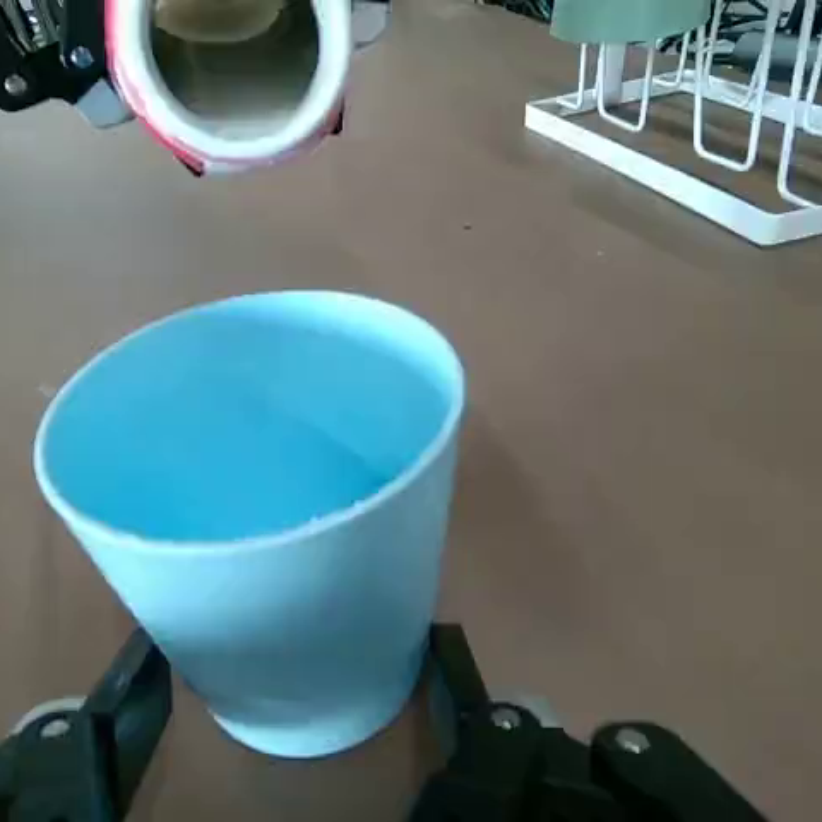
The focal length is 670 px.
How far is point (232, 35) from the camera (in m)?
0.132
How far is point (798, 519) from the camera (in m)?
0.185
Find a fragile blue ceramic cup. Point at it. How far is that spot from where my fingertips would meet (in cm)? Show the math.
Where the fingertips would meet: at (303, 646), depth ≈ 15.6 cm
Fragile blue ceramic cup: at (261, 514), depth ≈ 17.3 cm
Ahead = object depth − fingertip depth = 17.3 − 15.6 = 1.7 cm
Right of the fingertips ≈ -1.2 cm
Down from the fingertips ≈ -2.8 cm
Distance = √(ahead² + right² + down²) = √(1.7² + (-1.2)² + (-2.8)²) = 3.5 cm
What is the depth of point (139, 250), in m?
0.385
